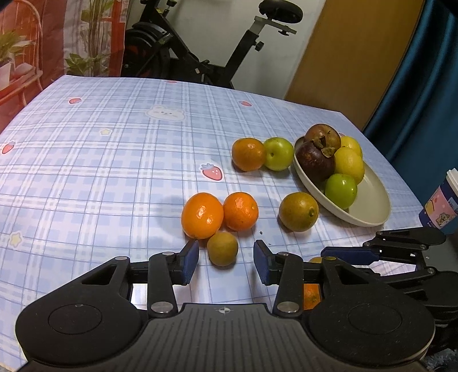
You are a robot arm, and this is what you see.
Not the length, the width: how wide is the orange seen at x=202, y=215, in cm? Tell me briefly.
Just about 3.6 centimetres.
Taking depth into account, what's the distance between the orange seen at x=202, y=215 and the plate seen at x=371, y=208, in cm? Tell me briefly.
Estimated: 28.2 centimetres.
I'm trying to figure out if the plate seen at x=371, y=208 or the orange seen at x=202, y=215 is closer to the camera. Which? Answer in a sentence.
The nearer one is the orange.
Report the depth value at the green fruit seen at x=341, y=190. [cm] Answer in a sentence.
The camera is 24.3 centimetres from the green fruit seen at x=341, y=190.
